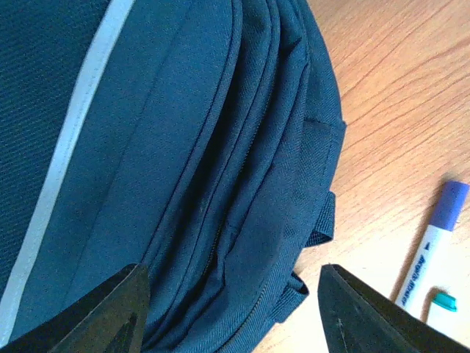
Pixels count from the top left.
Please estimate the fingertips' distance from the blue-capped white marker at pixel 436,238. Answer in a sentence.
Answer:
The gap is 147mm.
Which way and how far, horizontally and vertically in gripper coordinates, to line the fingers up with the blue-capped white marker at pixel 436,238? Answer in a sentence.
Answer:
Move the gripper 124mm to the right and 35mm down.
